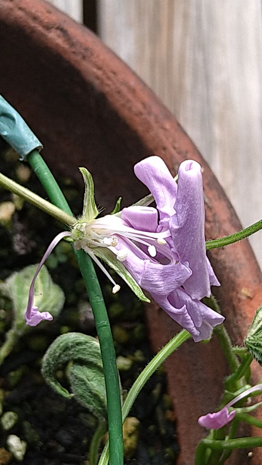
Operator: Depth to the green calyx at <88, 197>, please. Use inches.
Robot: 9.5 in
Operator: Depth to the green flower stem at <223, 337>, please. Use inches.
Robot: 10.6 in
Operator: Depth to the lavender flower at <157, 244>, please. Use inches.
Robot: 9.2 in
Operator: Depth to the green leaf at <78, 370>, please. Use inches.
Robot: 11.3 in
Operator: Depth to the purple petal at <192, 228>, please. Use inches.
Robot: 8.4 in
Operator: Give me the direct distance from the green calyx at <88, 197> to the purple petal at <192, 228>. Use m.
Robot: 0.041 m
